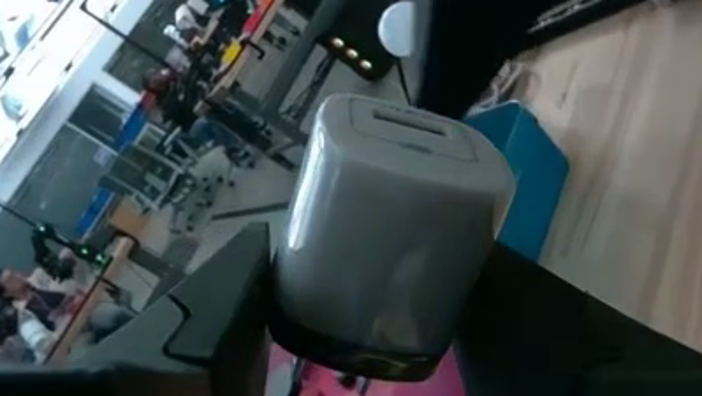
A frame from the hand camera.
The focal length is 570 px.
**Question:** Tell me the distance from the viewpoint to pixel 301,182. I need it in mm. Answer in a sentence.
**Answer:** The range from the camera to pixel 301,182 is 78 mm.

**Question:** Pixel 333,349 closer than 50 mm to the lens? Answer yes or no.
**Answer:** No

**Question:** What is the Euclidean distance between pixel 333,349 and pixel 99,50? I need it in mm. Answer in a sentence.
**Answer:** A string stretched from pixel 333,349 to pixel 99,50 would measure 4688 mm.

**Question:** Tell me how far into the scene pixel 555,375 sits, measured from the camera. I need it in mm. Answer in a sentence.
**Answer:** The distance between the camera and pixel 555,375 comes out to 66 mm.

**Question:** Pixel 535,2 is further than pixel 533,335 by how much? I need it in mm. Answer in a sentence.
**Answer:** Relative to the camera, pixel 535,2 is deeper than pixel 533,335 by 56 mm.

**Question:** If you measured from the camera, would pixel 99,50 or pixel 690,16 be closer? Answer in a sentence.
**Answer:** Between pixel 99,50 and pixel 690,16, the one closer to the camera is pixel 690,16.

